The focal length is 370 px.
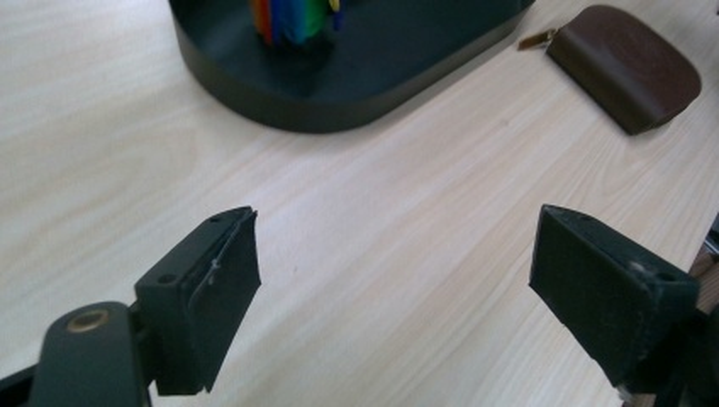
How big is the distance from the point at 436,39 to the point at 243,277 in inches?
9.54

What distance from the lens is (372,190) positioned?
206 mm

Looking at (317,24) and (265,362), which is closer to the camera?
(265,362)

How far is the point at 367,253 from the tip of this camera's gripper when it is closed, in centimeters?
7.9

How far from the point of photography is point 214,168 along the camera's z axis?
7.42 inches

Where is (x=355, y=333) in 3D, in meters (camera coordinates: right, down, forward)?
(-0.002, 0.061, 0.173)

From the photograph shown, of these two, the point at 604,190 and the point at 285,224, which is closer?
the point at 285,224

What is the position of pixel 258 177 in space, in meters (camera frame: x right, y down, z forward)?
(-0.053, -0.014, 0.192)

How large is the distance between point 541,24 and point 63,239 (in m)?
0.365

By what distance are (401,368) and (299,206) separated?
0.093 m

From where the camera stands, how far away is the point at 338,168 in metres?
0.206

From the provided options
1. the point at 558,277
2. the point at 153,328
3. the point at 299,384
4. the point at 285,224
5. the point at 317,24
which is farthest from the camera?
the point at 317,24

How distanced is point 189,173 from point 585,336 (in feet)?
0.578

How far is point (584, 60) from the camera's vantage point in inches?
10.82

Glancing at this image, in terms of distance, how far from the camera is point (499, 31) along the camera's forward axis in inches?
10.29

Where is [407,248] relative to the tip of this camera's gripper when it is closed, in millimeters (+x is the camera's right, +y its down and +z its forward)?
(16, 16, 83)

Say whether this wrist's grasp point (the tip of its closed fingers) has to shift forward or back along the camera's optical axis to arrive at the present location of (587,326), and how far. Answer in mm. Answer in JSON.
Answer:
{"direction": "back", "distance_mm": 37}

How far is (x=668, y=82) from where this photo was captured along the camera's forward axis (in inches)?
10.66

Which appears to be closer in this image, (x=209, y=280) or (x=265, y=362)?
(x=209, y=280)

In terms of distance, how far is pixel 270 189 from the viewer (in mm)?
191

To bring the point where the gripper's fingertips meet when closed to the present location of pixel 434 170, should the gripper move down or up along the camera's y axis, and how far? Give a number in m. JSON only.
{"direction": "up", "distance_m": 0.028}

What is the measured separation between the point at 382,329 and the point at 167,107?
0.527ft

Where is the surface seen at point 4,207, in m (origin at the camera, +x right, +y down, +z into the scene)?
(-0.154, 0.002, 0.158)

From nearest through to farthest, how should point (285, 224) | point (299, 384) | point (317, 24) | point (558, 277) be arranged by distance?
point (558, 277) → point (299, 384) → point (285, 224) → point (317, 24)

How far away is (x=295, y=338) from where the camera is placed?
0.166 metres

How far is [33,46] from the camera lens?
192 millimetres

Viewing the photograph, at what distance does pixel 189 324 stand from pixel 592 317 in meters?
0.079
